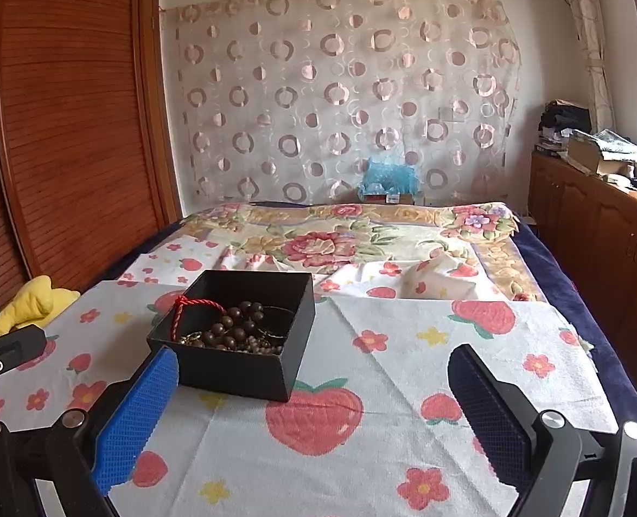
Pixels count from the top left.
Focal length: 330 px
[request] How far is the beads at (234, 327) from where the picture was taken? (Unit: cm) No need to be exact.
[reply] 32 cm
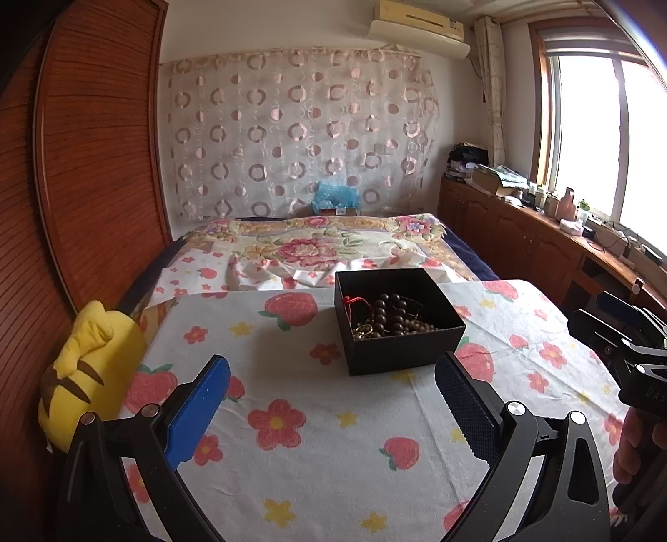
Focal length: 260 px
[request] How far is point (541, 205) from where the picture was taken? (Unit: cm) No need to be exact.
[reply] 132 cm
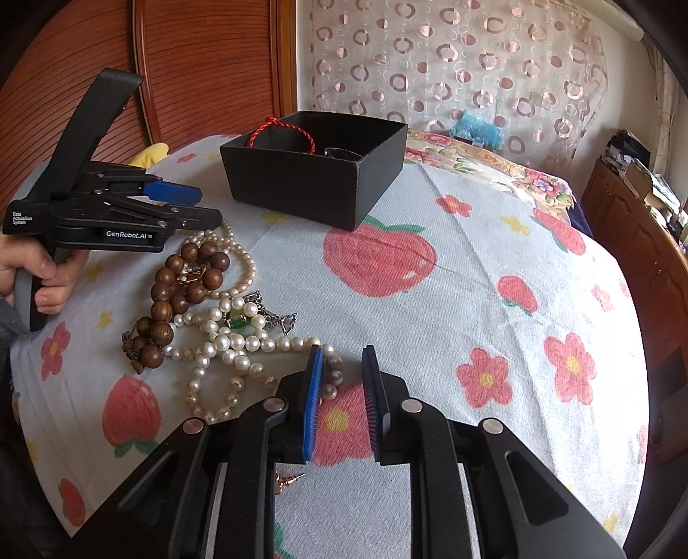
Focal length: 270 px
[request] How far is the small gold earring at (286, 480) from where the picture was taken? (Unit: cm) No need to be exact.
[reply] 9 cm
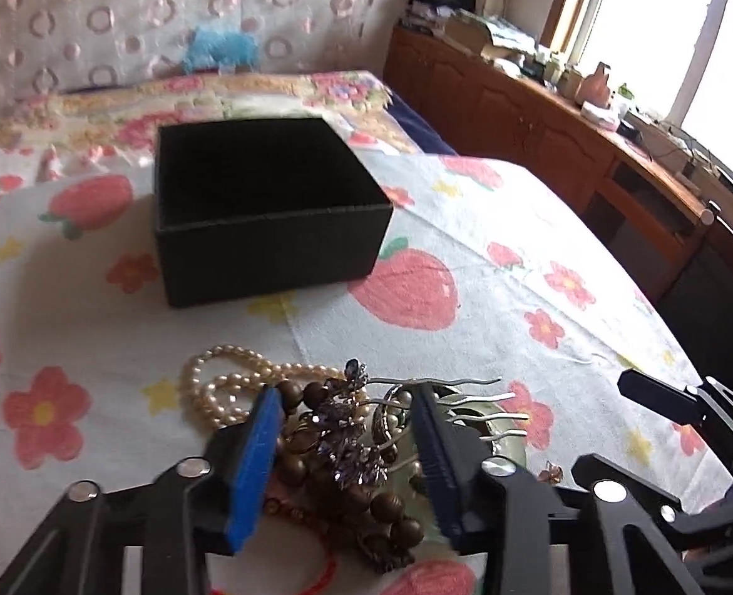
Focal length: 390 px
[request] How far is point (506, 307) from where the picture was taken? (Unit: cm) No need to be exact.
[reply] 26 cm
